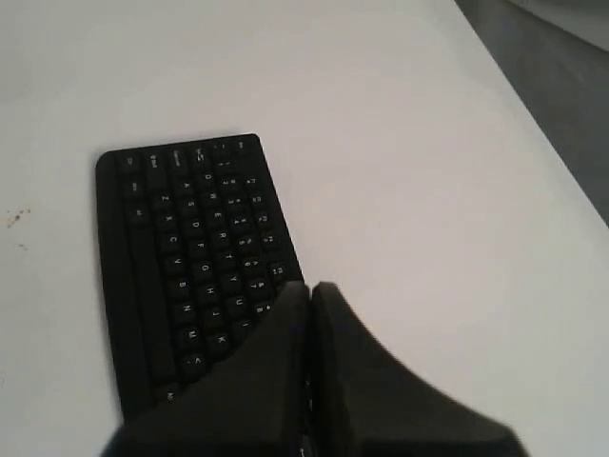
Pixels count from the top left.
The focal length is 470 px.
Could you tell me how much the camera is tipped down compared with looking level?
61 degrees.
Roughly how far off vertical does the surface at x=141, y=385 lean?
77 degrees.
